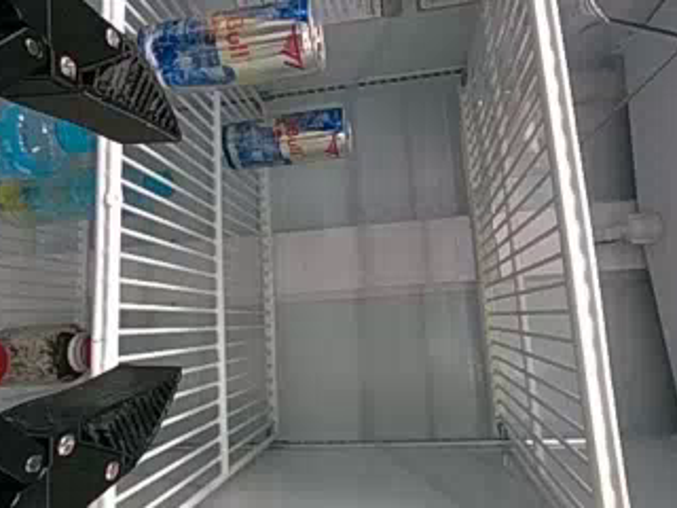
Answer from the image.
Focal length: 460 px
Give me the depth of the point at (650, 197). Answer in centimeters. -> About 51.8 cm.
farther from camera: the point at (284, 102) or the point at (223, 456)? -> The point at (284, 102) is farther.
From where this photo was taken, how far away is the point at (377, 271)? Answer in centimeters. -> It's 59.5 cm away.
I want to know how far the point at (675, 363) is from the camera. Answer in centimeters. -> Close to 50.5 cm.
Could you work out the distance between the point at (650, 197) and the point at (377, 271)? Answer in centimeters. -> The distance is about 32.6 cm.
In this photo, does the point at (608, 180) lie less than 120 cm from the point the shot was taken from? Reply YES or NO. -> YES.
How far off is the point at (396, 28) from whoever took this picture? Answer in centimeters. -> About 50.9 cm from the camera.
